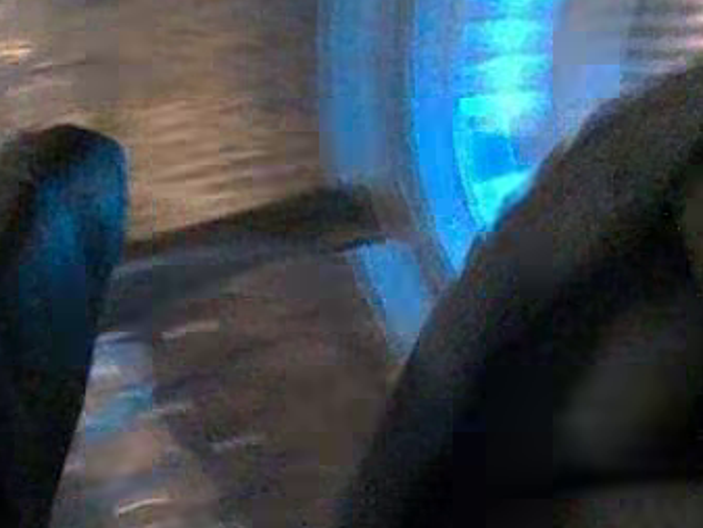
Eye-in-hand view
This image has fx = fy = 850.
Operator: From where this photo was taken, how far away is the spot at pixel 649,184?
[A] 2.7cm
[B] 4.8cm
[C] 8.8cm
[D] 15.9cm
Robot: C
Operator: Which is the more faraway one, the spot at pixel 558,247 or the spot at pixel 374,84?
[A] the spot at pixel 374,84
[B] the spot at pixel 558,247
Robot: A
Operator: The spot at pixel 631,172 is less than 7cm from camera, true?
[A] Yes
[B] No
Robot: B
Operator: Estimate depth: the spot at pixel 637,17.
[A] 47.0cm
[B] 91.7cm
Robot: A
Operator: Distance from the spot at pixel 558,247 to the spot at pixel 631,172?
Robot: 1.1cm
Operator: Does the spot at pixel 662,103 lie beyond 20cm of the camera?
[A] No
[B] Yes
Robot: A
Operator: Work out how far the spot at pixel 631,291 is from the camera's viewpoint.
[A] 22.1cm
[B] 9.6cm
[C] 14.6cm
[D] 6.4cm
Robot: B
